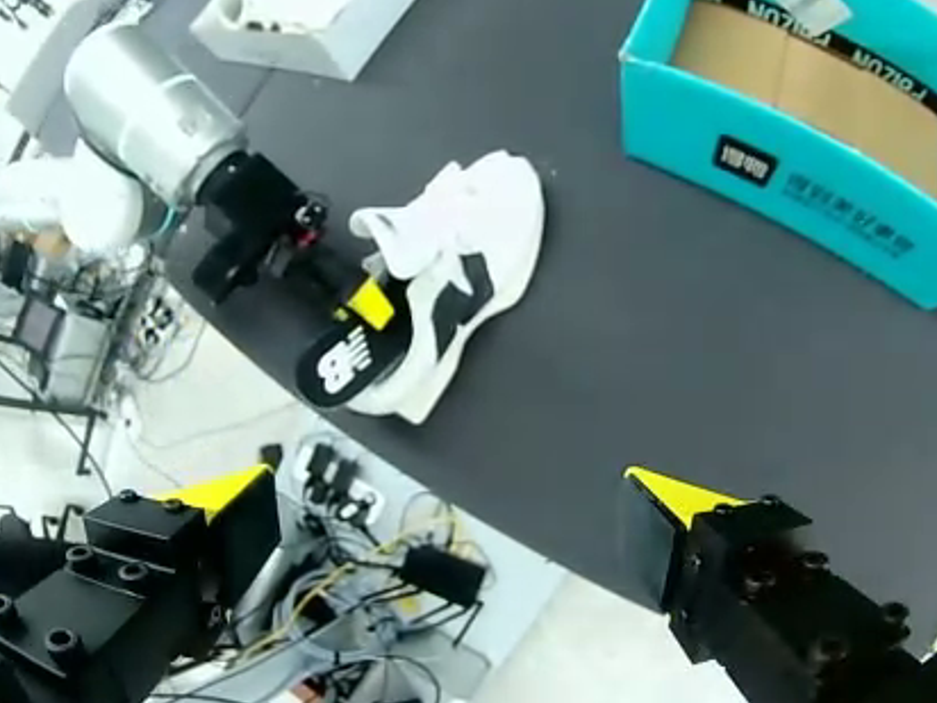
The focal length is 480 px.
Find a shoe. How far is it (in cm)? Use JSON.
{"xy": [465, 242], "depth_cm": 42.1}
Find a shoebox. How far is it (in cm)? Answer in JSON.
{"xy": [790, 83], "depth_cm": 41.9}
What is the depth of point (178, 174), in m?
0.328
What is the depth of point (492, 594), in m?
1.010
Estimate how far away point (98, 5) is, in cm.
126.0
